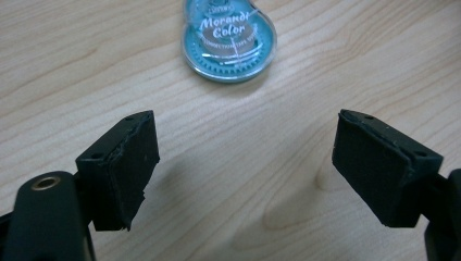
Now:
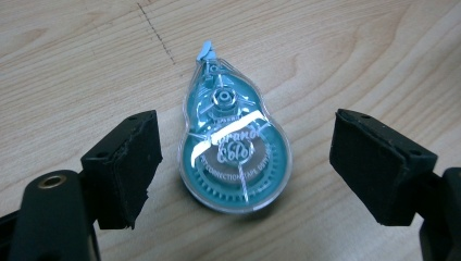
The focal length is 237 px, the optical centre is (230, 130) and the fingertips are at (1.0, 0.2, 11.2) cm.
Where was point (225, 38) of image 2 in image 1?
out of view
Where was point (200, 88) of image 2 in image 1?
out of view
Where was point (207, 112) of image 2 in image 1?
[203, 6]
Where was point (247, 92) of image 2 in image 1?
out of view
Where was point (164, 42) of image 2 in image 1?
out of view
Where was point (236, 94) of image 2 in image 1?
out of view
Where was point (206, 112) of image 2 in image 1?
[202, 4]
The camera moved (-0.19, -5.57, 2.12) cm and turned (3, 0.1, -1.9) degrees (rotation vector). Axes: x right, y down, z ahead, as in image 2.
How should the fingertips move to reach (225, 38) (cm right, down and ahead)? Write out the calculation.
Match in image 1: out of view, so can't triangulate
Estimated depth: about 15.7 cm
Right of the camera = (x - centre x) * depth / focal length = (225 - 230) * 15.7 / 237 = -0.3 cm
Down from the camera = (y - centre y) * depth / focal length = (38 - 130) * 15.7 / 237 = -6.1 cm
From the fingertips = (right, down, depth) - fingertips = (-0.3, -6.1, 15.7) - (1.0, 0.2, 11.2) = (-1.3, -6.3, 4.5) cm
Is that point where the fingertips would close? no
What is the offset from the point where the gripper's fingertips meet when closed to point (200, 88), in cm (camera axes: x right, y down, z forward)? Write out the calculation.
Match in image 1: out of view, so can't triangulate
Estimated depth: about 12.5 cm
Right of the camera = (x - centre x) * depth / focal length = (200 - 230) * 12.5 / 237 = -1.6 cm
Down from the camera = (y - centre y) * depth / focal length = (88 - 130) * 12.5 / 237 = -2.2 cm
From the fingertips = (right, down, depth) - fingertips = (-1.6, -2.2, 12.5) - (1.0, 0.2, 11.2) = (-2.6, -2.4, 1.3) cm
Is that point where the fingertips would close? no
